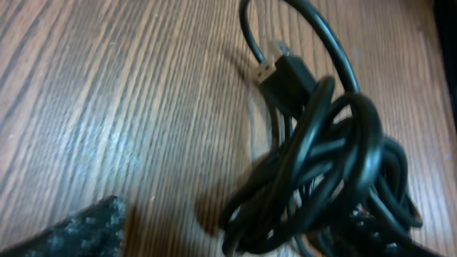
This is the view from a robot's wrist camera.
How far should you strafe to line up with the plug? Right: 29 mm
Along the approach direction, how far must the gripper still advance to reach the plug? 49 mm
